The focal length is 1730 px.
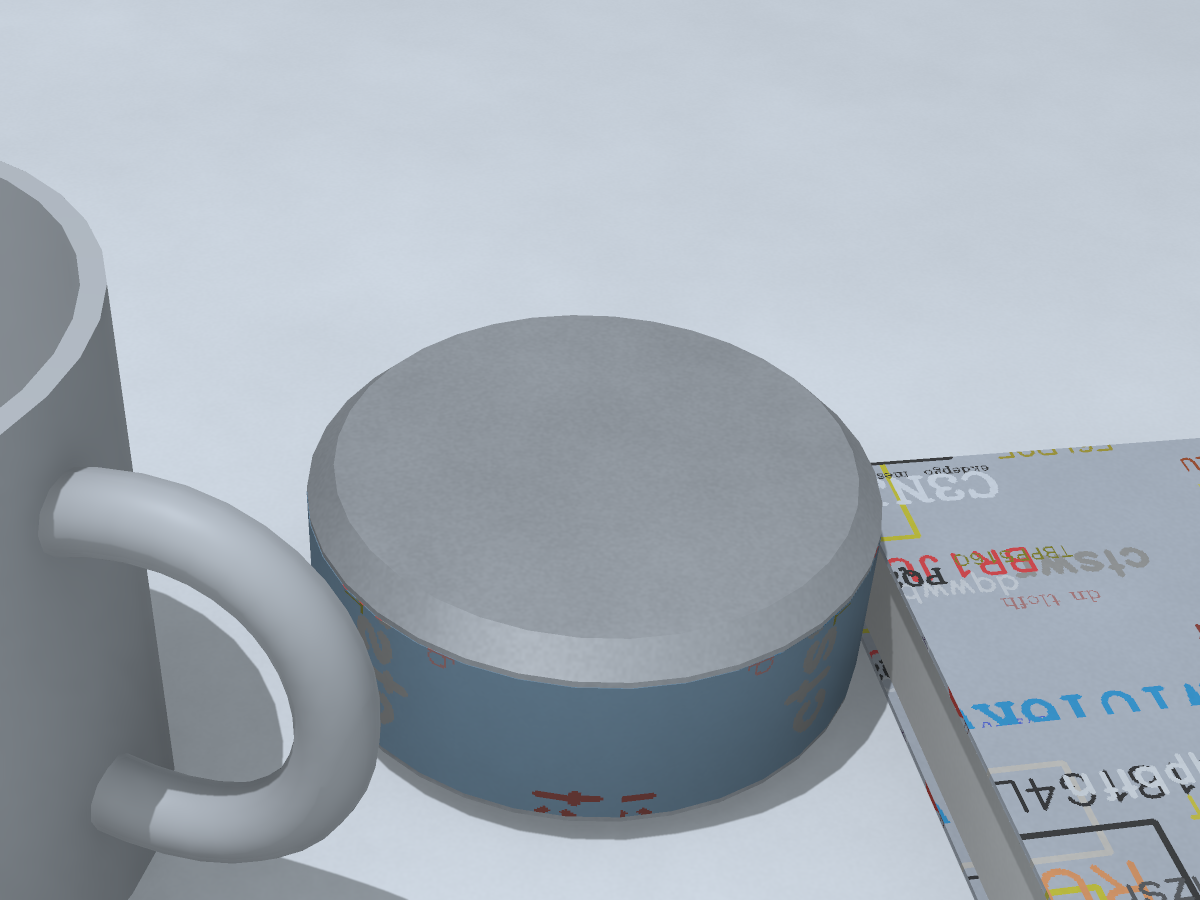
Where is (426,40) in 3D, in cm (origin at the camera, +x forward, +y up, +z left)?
(45.0, 10.6, 4.5)

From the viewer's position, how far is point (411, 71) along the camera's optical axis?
0.435m

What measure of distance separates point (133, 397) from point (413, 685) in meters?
0.113

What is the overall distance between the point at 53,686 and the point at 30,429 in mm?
35

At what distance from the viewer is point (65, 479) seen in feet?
0.616

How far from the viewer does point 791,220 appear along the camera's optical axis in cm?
38.5

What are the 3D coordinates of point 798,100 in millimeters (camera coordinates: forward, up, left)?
(434, 87, -50)

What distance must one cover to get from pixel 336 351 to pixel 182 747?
0.341 feet

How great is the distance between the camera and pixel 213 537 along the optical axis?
0.183 meters

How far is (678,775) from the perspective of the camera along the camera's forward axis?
237 mm

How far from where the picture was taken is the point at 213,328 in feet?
1.113

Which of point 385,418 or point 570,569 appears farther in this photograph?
point 385,418

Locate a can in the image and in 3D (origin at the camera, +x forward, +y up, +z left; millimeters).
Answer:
[597,563], at (236, -15, 0)

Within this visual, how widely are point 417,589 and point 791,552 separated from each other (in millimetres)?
52

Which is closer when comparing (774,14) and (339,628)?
(339,628)

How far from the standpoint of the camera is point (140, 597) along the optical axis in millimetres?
220

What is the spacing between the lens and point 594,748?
0.759ft

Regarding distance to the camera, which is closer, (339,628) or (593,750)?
(339,628)
